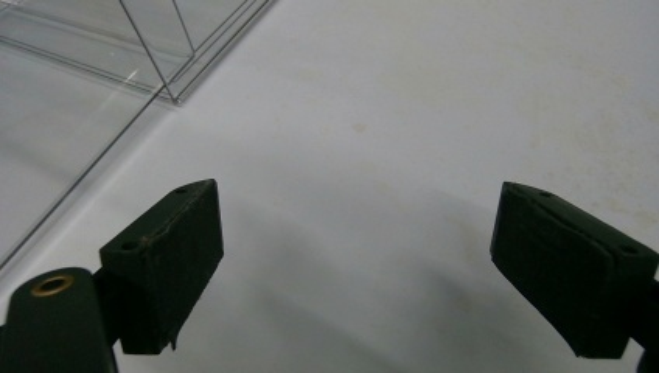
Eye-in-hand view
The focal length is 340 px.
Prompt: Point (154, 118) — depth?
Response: I'd say 15.7 centimeters.

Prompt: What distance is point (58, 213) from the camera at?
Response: 13.2 centimeters or so.

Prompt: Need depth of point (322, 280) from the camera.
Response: About 11.8 centimeters.

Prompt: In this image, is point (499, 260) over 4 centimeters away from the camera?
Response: Yes.

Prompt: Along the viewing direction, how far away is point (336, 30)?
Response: Maybe 19.0 centimeters.

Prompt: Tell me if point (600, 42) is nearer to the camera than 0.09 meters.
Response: No.

